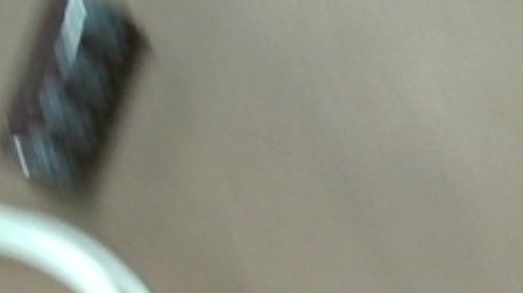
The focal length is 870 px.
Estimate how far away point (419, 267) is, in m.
0.285
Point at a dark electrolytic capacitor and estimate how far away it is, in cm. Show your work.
Location: (86, 52)
Opposite edges: (31, 180), (106, 1)
Size in pixels = √((106 - 31)² + (180 - 1)²) = 194 px
Real size ≈ 6.4 cm
Depth = focal length × real size / size in pixels = 870 × 6.4 / 194 = 28.7 cm
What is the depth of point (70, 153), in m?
0.291
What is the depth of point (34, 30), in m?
0.311
